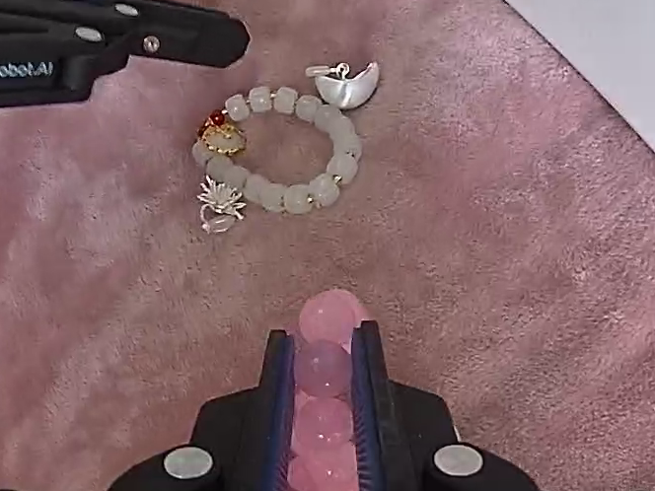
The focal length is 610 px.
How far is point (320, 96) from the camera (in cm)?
24.0
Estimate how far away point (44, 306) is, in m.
0.216
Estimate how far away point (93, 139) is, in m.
0.246
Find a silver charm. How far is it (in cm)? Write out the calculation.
Location: (344, 92)
Endpoints: (315, 87), (377, 85)
Span in pixels = √((377 − 315)² + (87 − 85)²) = 62 px
True span ≈ 2.4 cm
Distance = focal length × true span ÷ span in pixels = 610 × 2.4 ÷ 62 = 23.6 cm
